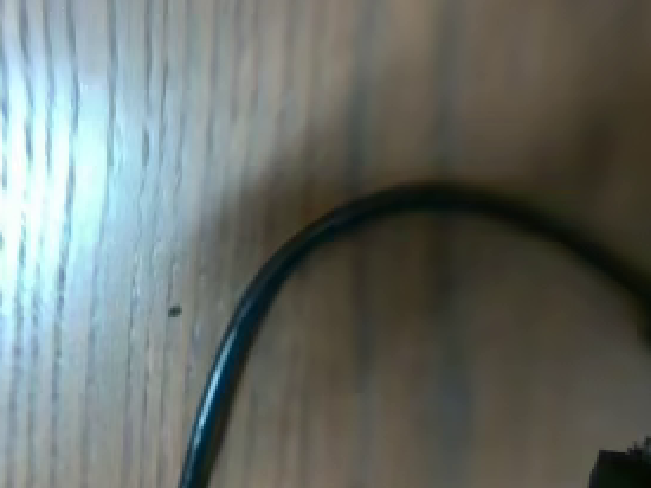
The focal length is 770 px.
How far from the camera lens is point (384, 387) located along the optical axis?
0.173 meters

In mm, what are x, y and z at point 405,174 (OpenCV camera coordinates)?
(17, -15, 163)

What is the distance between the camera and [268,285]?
0.547ft

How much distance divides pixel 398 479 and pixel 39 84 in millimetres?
117

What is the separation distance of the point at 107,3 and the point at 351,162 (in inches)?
2.36

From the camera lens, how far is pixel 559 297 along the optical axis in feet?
0.560

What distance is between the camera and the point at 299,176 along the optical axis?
0.162 m

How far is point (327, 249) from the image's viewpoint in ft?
0.544

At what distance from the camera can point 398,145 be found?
0.162 m

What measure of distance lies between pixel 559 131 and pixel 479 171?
0.018 meters

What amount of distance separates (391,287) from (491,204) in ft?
0.090

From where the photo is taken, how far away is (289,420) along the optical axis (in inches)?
6.83

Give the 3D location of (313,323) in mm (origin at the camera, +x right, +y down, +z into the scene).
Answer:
(-3, 17, 169)

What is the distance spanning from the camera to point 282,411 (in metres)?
0.173

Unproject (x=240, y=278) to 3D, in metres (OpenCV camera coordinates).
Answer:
(-0.019, 0.007, 0.166)

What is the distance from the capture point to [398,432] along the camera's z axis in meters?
0.175

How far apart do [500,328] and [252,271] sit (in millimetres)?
55
